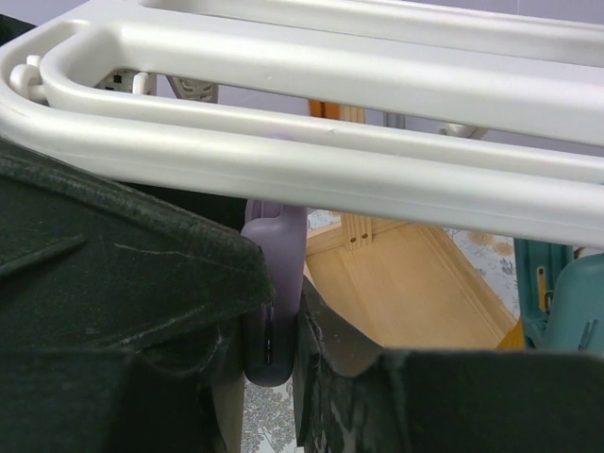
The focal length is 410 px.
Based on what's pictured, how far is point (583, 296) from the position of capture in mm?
113

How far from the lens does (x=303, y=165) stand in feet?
0.28

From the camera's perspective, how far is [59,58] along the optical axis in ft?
0.33

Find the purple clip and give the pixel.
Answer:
(279, 281)

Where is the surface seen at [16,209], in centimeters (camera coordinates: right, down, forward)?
(-5.1, -0.3, 6.8)

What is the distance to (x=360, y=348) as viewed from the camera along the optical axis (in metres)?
0.08

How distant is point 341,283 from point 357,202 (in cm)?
59.0

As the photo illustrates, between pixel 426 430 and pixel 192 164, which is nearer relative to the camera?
pixel 426 430

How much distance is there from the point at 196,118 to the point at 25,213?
0.04m

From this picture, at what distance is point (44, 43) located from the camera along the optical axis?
10.5 cm

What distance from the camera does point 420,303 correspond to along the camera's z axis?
0.62 m

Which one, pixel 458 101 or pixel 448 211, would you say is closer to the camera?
pixel 448 211

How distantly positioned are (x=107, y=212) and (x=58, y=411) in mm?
48

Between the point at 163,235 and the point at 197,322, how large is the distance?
1.8 centimetres

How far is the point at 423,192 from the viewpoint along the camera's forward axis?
90mm

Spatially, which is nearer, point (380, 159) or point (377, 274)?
point (380, 159)

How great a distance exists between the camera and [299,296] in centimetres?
11.1

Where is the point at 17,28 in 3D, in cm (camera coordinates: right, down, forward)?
(-10.3, -7.2, 13.9)
